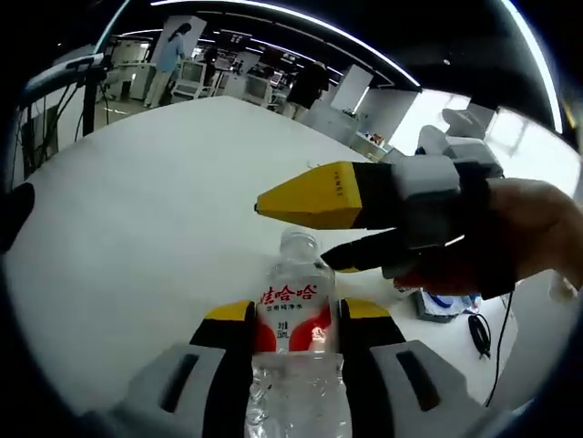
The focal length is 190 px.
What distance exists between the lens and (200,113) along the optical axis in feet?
1.415

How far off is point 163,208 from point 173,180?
0.179 ft

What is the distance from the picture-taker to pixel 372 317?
8.3cm

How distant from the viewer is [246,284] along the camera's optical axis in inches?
5.93

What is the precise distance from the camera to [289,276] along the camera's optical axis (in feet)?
0.349

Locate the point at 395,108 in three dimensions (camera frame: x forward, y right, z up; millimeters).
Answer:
(4117, 2673, 2949)

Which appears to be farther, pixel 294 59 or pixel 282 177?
pixel 294 59

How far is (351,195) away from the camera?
0.244ft

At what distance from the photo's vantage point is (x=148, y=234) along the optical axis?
13.5 cm

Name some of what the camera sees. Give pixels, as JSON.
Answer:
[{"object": "water bottle", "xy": [293, 356]}]

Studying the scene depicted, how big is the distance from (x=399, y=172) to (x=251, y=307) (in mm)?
108

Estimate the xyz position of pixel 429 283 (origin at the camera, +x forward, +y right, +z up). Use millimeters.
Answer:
(121, 106, -53)

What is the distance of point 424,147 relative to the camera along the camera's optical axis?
121mm

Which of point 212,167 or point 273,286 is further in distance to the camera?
point 212,167

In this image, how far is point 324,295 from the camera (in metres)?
0.099

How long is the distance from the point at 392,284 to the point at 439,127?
397.4 cm

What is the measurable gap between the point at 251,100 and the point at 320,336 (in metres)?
2.906

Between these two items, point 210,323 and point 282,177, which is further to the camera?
point 282,177
